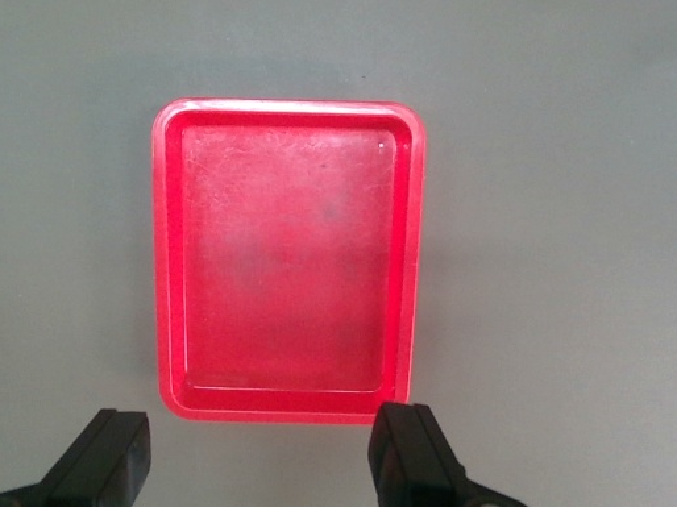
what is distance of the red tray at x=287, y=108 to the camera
19.3 in or so.
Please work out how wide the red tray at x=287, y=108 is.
Best guess: 10.5 in.
